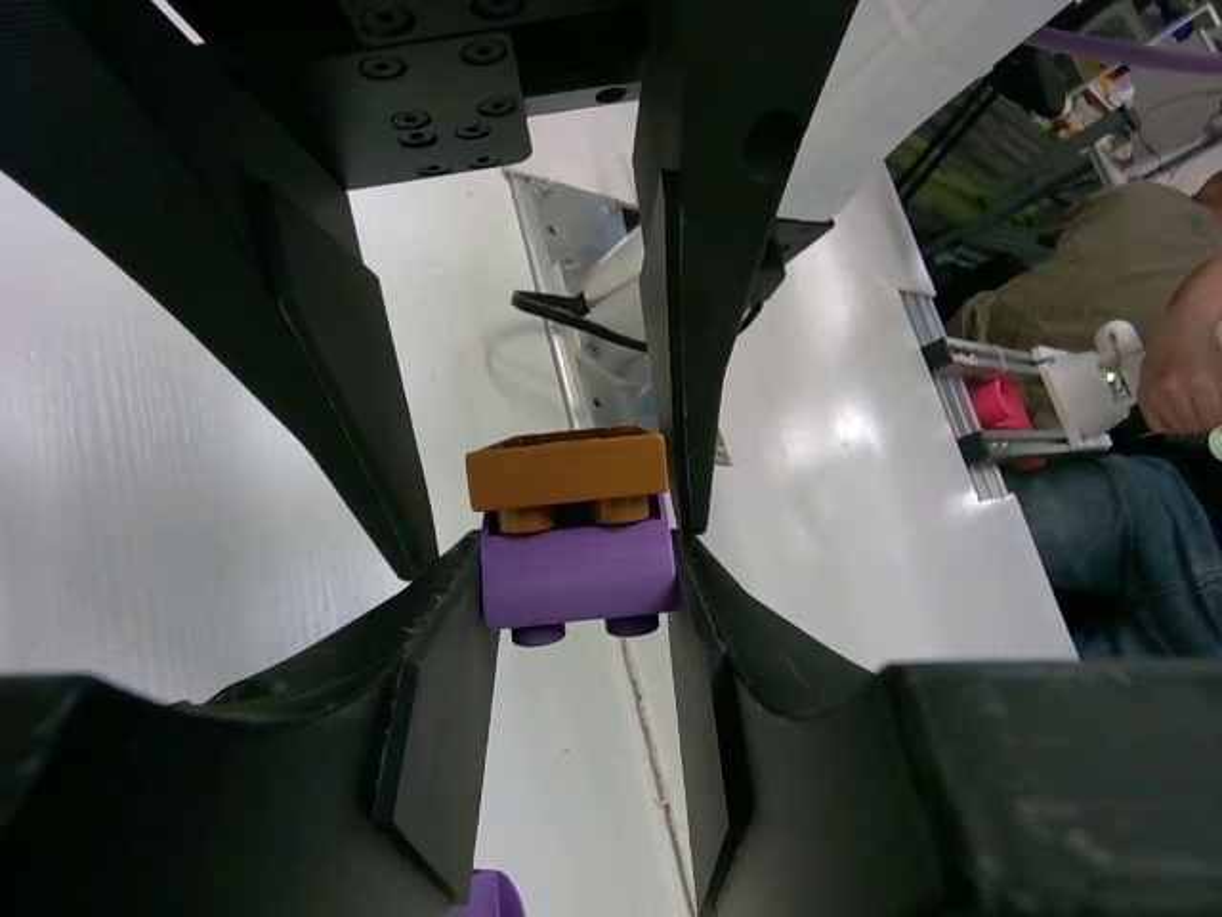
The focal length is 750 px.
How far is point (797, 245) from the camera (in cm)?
36.8
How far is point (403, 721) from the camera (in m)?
0.080
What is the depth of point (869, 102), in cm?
29.3
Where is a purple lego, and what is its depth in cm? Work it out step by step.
Position in the image: (608, 574)
Edge pixels: (484, 585), (674, 564)
Span in the image = √((674 − 484)² + (585 − 564)²) = 191 px
True span ≈ 3.1 cm
Distance = focal length × true span / span in the image = 750 × 3.1 / 191 = 12.2 cm
